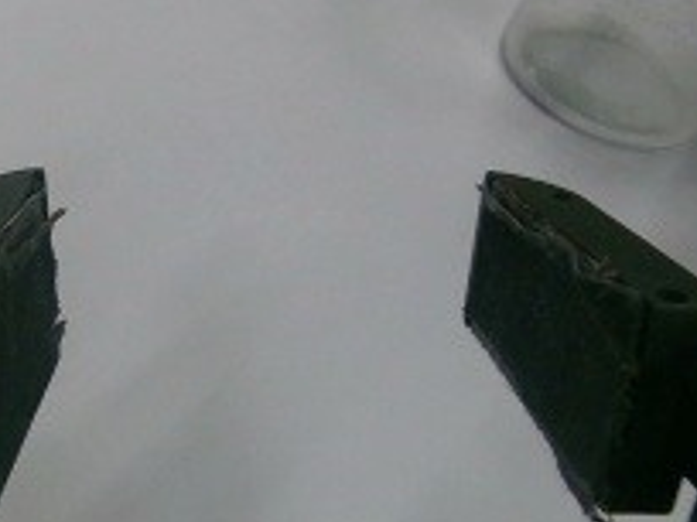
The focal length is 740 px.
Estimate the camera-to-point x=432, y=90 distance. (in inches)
Roughly 10.5 inches.
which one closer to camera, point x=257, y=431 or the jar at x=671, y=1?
Point x=257, y=431.
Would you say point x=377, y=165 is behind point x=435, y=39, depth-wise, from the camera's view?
No.
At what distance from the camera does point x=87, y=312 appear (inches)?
Roughly 6.7 inches.
